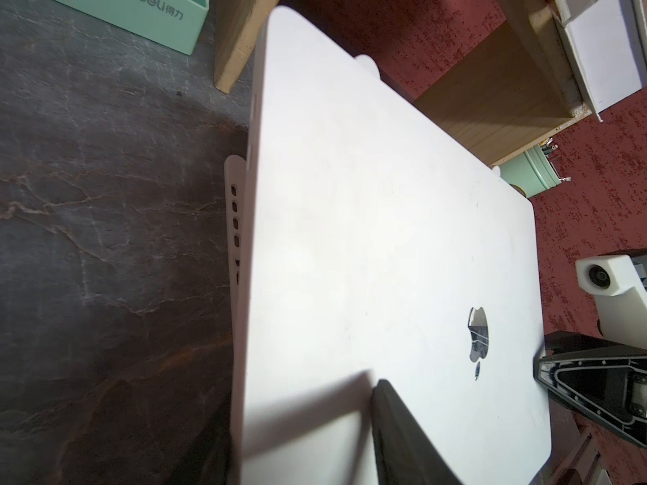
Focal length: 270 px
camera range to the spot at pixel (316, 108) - 9.0 cm
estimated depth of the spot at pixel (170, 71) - 22.1 cm
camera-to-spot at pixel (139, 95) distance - 19.4 cm
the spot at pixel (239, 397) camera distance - 6.4 cm
